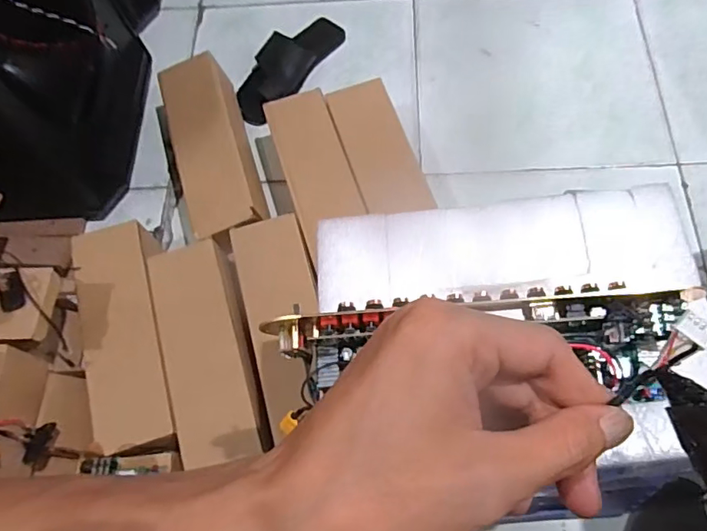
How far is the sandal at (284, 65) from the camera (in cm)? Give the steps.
Edges: (332, 21), (243, 119)
Actual size: about 22.6 cm
Size in pixels = sqrt((332 - 243)^2 + (119 - 21)^2) = 132 px
Focal length: about 530 px
Depth = focal length * actual size / size in pixels = 530 * 22.6 / 132 = 90.7 cm
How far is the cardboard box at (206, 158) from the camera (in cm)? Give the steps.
Edges: (183, 61), (231, 230)
Actual size: about 26.4 cm
Size in pixels = sqrt((231 - 183)^2 + (230 - 61)^2) = 176 px
Depth = focal length * actual size / size in pixels = 530 * 26.4 / 176 = 79.5 cm
